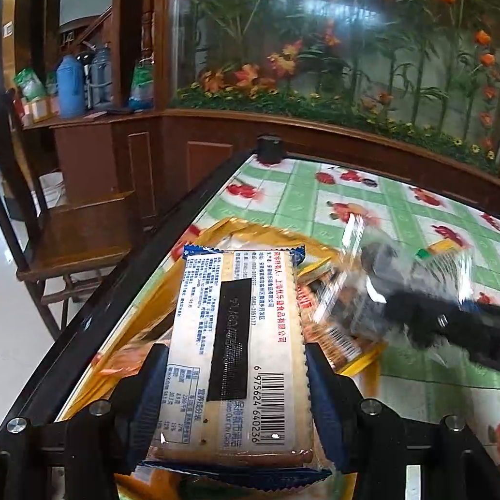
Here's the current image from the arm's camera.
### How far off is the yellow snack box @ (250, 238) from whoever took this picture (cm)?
33.8cm

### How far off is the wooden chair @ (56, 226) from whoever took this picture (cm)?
89.1cm

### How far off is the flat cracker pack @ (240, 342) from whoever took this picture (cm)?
11.1cm

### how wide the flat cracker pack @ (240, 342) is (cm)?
5.1cm

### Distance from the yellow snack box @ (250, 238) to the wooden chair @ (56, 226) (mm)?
848mm

